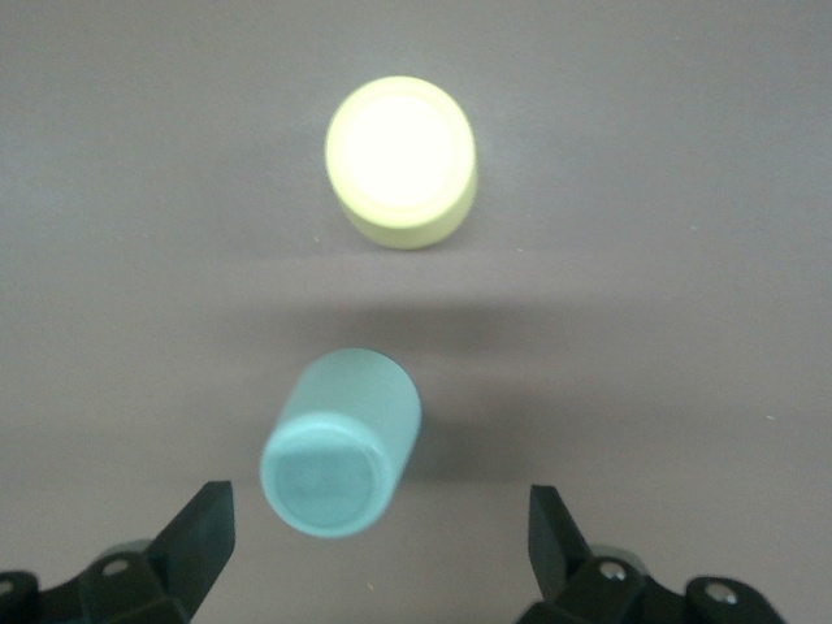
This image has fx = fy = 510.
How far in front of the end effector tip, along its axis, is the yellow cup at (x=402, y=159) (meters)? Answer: Looks like 0.037 meters.
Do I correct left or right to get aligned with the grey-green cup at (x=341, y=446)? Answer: Left for the grey-green cup at (x=341, y=446).
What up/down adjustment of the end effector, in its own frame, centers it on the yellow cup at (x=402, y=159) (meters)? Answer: Move the gripper 0.114 meters up.
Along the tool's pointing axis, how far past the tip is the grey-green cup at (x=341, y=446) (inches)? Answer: It's 1.6 inches.
